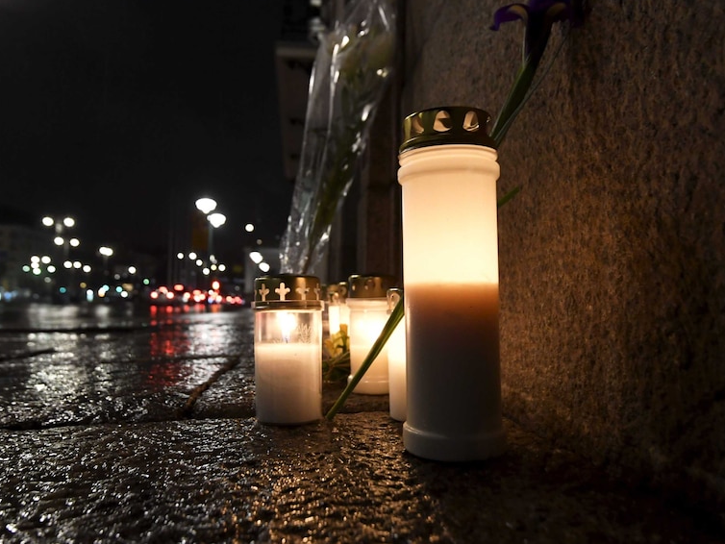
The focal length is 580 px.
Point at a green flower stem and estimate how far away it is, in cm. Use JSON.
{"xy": [369, 357], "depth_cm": 45.9}
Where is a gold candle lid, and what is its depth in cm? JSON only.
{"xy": [446, 128], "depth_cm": 39.4}
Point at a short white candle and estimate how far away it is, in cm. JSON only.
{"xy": [364, 342], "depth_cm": 61.1}
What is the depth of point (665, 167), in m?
0.345
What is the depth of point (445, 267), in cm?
40.0
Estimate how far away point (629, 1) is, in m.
0.375
